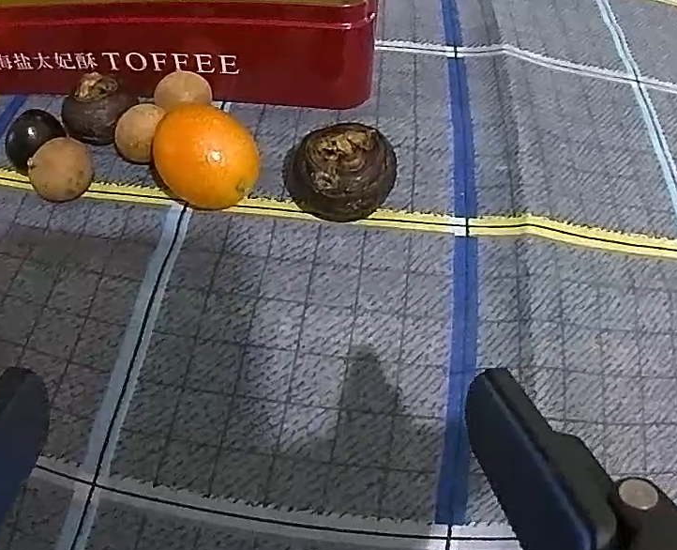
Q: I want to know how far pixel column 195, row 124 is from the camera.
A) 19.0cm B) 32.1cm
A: A)
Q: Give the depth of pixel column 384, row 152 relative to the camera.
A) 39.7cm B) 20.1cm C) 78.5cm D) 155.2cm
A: B)
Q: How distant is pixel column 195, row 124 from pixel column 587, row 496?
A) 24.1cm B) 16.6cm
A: B)
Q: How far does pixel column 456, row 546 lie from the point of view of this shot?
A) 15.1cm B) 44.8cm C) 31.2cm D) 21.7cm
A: A)
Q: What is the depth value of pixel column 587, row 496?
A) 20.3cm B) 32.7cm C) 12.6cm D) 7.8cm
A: D)
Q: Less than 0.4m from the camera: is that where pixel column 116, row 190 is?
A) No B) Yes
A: B)
